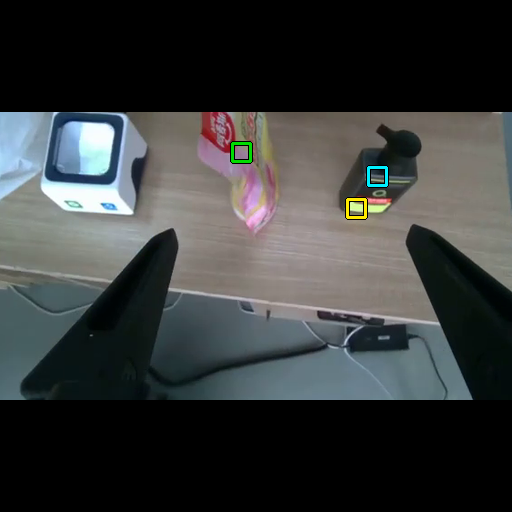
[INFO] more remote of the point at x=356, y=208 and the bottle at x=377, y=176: point at x=356, y=208
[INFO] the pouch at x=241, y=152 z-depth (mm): 236
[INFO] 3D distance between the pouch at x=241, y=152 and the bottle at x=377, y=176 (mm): 153
